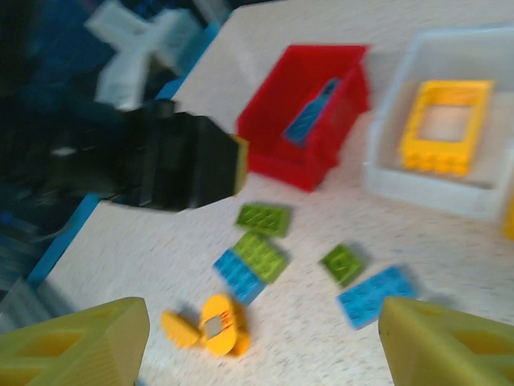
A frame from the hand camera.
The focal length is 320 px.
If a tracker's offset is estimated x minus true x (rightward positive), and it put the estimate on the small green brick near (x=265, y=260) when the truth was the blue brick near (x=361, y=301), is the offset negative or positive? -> Negative.
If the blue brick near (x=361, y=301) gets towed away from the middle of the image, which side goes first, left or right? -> Right.
